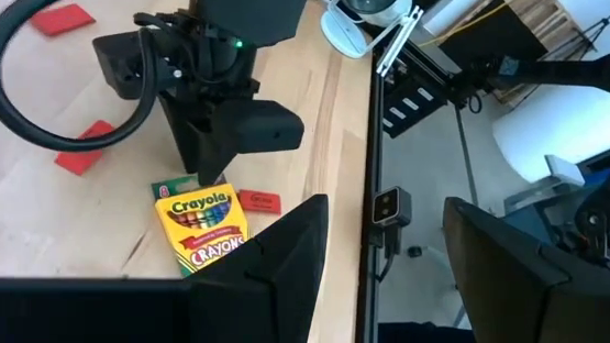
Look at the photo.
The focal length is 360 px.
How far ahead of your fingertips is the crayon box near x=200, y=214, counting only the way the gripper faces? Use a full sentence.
The remaining forward travel before the fingers are even with the crayon box near x=200, y=214 is 18.6 cm.
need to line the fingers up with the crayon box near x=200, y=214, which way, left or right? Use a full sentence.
To line up with the crayon box near x=200, y=214, the gripper must shift left.
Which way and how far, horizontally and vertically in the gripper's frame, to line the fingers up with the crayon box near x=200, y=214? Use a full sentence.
To center the crayon box near x=200, y=214 on the tool axis, the gripper moves 14.9 cm left and 11.2 cm down.
